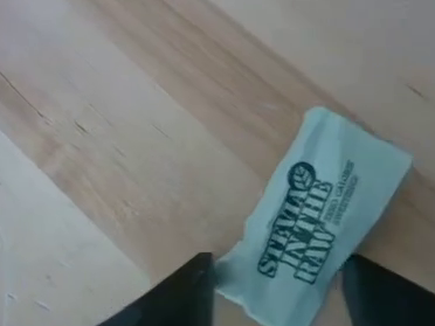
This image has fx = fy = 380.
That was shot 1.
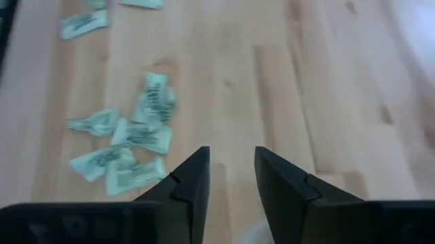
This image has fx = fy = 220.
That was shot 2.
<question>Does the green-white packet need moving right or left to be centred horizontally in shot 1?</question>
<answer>Left</answer>
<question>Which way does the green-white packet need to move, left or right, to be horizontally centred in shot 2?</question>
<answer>Right</answer>
